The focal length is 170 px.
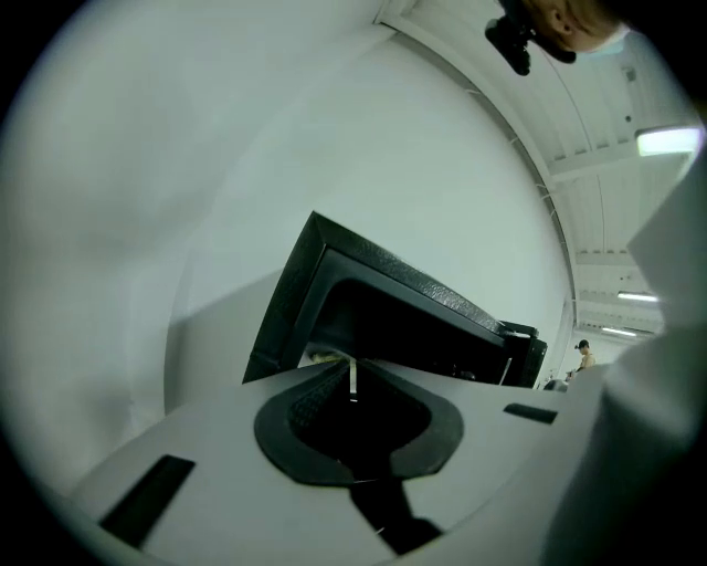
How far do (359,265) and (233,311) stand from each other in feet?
1.369

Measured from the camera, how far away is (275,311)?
10.6 cm

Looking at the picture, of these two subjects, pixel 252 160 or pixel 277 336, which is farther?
pixel 252 160

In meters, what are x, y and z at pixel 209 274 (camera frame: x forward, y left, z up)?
(0.351, 0.365, 0.013)

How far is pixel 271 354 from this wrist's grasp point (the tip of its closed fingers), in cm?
6.5

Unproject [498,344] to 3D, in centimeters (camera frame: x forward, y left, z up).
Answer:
(19.4, -22.1, -9.8)

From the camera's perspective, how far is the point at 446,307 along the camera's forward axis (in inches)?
5.88

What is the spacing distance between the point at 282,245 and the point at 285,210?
95mm

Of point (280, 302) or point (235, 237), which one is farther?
point (235, 237)

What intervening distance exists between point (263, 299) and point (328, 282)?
0.358 meters

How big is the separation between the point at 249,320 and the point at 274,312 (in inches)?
14.54

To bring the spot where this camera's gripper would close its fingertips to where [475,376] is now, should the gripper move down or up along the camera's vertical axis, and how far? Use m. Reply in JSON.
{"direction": "down", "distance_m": 0.121}

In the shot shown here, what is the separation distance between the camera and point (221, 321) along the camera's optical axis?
370 mm

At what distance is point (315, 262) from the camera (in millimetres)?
113

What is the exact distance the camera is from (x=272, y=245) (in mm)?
399

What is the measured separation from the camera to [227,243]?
0.361 metres

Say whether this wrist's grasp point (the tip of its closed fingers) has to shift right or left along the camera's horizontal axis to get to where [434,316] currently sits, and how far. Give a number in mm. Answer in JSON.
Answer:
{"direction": "right", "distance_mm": 70}

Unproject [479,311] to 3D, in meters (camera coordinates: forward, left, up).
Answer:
(0.169, -0.153, -0.038)

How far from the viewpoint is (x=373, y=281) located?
12.5 cm

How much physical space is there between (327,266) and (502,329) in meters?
0.268

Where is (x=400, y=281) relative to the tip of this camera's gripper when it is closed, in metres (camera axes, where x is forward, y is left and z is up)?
(0.022, -0.031, 0.052)

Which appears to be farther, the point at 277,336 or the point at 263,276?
the point at 263,276

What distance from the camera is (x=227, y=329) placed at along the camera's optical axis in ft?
1.233

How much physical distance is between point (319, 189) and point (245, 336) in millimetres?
449

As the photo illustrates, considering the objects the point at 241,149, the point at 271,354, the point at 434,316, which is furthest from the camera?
the point at 241,149

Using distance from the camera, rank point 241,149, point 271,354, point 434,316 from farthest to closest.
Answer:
point 241,149, point 434,316, point 271,354

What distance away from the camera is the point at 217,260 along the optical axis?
356 mm
